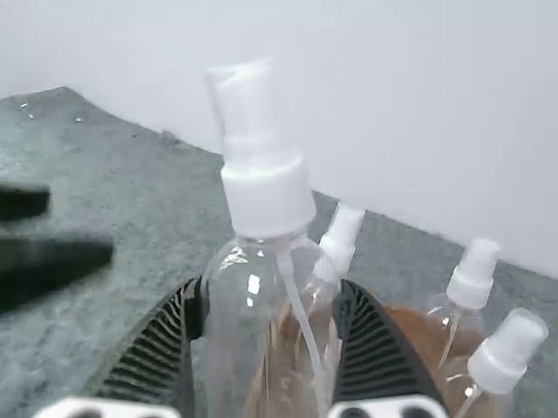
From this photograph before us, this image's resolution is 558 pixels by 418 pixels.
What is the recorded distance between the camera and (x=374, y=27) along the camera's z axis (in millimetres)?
470

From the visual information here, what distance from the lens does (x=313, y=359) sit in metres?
0.122

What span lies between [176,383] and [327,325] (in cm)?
5.1

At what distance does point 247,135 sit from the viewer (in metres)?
0.104

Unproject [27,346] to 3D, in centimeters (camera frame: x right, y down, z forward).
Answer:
(-19.9, 11.1, 31.8)

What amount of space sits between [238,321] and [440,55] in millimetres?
442

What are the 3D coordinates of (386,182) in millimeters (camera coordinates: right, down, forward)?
(155, -35, 556)

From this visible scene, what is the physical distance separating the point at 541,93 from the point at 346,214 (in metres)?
0.317

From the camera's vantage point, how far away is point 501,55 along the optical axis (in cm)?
42.3

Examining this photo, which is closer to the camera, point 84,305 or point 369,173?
point 84,305

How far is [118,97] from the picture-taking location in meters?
0.716

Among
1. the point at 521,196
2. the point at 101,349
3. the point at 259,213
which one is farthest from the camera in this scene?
the point at 521,196

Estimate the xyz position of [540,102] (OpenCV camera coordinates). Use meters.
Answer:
(0.284, -0.113, 0.425)

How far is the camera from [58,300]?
1.170 ft

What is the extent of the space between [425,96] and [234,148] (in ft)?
1.438

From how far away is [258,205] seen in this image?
0.357 feet

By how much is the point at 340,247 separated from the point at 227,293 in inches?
5.75

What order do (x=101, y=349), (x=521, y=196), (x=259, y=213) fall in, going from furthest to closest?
(x=521, y=196) > (x=101, y=349) > (x=259, y=213)

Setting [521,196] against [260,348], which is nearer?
[260,348]

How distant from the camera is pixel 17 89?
83.6cm

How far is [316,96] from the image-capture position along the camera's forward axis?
55.1 centimetres

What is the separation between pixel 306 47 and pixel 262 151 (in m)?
0.465

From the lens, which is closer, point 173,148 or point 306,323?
point 306,323
